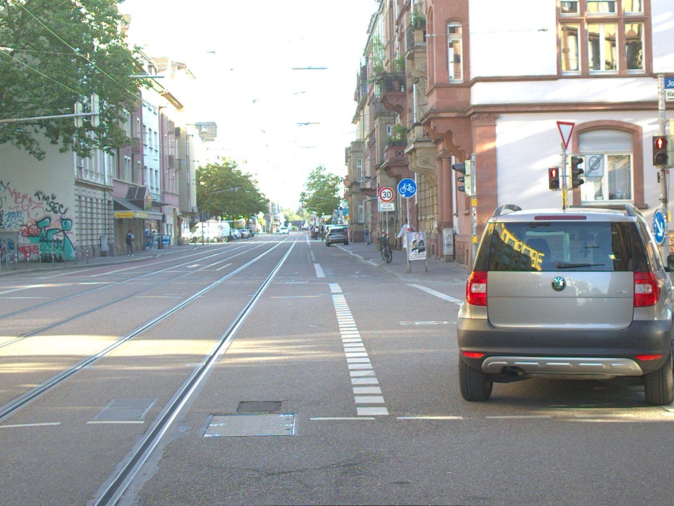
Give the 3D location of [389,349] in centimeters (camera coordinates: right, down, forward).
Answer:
(63, 115, 1731)

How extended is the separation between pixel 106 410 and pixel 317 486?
3974mm

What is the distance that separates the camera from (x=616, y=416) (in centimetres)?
1153

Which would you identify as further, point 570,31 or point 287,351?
point 570,31

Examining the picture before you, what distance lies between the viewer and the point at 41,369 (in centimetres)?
1599

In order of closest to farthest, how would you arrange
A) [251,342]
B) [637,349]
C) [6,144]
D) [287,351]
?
[637,349] < [287,351] < [251,342] < [6,144]

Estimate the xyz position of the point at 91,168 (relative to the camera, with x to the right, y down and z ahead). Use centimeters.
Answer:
(-1331, -455, 7850)

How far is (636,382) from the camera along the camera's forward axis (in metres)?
11.6

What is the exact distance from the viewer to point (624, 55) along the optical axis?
47.5m

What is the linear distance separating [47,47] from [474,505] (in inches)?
2477

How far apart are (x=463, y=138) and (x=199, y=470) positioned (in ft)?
123

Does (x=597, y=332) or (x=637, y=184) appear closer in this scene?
(x=597, y=332)

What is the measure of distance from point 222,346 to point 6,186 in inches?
2404

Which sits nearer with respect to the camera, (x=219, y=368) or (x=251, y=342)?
(x=219, y=368)

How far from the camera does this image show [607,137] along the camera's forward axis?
42273mm

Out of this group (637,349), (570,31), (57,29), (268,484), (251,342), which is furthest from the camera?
(57,29)

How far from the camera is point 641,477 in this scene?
352 inches

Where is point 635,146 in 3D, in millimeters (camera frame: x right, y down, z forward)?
(8784, -3093, 42273)

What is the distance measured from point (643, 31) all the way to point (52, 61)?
39293 mm

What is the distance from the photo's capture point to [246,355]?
56.5 feet

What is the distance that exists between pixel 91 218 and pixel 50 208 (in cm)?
222

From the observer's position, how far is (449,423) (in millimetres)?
11189

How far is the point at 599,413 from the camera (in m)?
11.8
